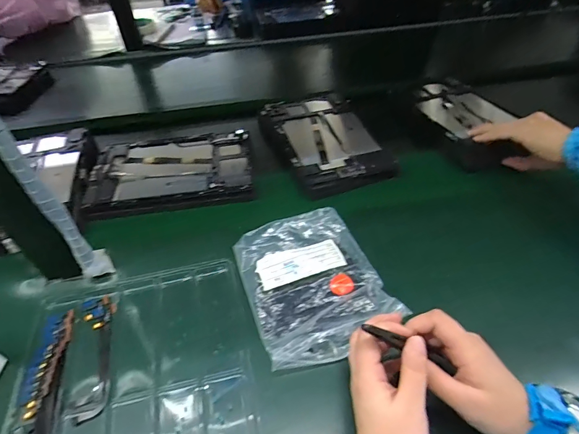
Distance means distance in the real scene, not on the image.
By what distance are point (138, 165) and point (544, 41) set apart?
4.759 ft

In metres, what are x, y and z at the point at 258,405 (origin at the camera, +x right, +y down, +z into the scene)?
(-0.028, 0.172, 0.324)

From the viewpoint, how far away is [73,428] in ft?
1.024

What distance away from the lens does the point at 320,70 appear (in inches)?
53.85

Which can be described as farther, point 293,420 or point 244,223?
point 244,223

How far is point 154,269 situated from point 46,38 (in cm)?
89.8

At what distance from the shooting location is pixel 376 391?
0.857ft

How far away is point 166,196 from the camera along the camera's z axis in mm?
511

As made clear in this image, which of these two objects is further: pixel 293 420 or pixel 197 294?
pixel 197 294

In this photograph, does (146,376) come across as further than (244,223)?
No

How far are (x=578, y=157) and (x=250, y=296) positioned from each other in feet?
1.392

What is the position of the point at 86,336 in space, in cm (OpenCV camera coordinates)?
(-21.4, 12.5, 37.4)

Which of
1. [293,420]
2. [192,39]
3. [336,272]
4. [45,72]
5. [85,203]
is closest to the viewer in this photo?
[293,420]

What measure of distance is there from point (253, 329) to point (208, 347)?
4.9 cm

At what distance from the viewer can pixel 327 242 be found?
0.430 m

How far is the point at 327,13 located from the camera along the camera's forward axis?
3.226 feet

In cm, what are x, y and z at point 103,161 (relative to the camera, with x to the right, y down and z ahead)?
(-28.9, -8.6, 55.2)

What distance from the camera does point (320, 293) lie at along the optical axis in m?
0.390

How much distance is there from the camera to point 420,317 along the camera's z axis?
0.291 meters

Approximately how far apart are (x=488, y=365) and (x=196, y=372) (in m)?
0.258

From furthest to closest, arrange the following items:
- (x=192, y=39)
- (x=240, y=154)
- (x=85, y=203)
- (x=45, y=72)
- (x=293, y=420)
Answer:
1. (x=192, y=39)
2. (x=45, y=72)
3. (x=240, y=154)
4. (x=85, y=203)
5. (x=293, y=420)

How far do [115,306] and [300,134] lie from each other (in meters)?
0.371

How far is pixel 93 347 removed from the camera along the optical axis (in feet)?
1.197
